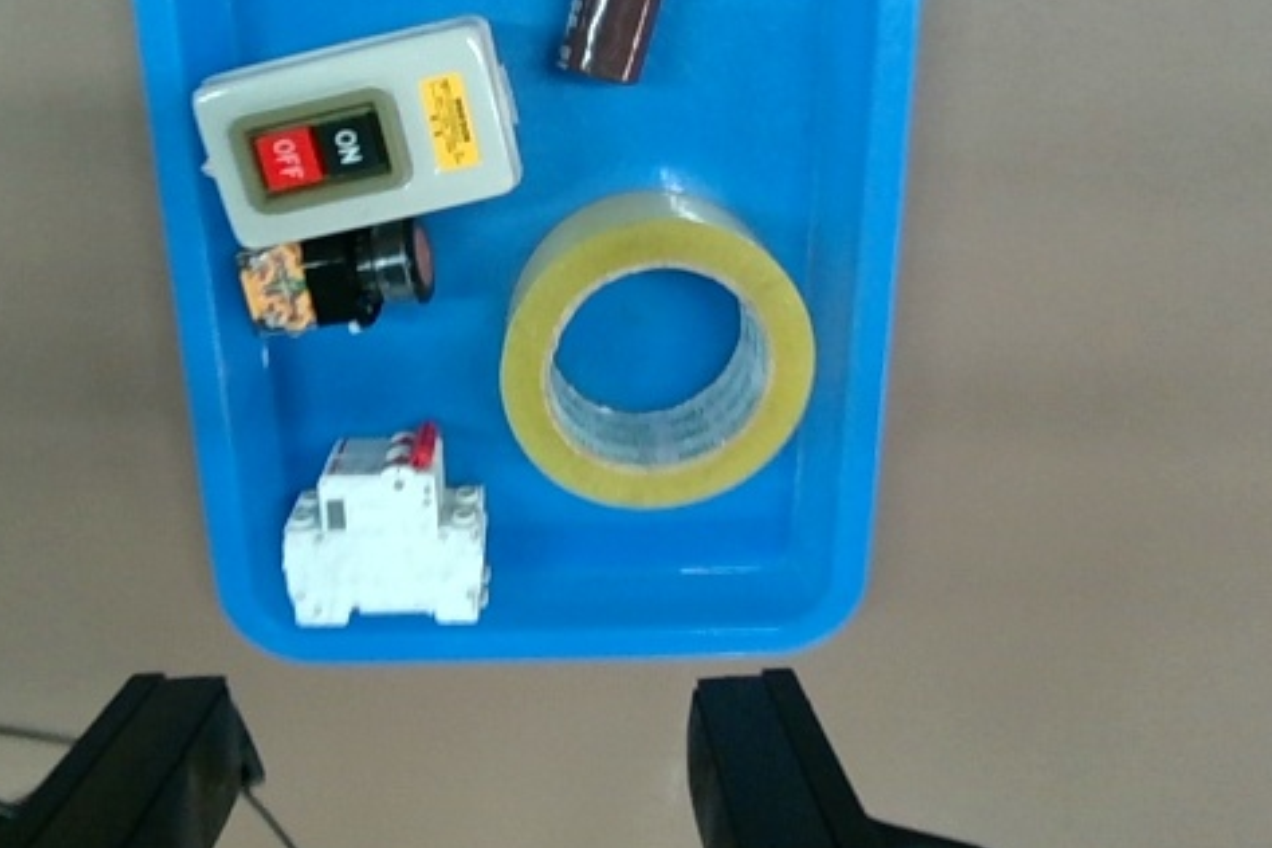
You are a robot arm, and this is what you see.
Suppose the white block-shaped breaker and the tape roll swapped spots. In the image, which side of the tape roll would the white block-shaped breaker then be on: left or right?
Right.

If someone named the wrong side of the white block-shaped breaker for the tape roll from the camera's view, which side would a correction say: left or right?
Right.

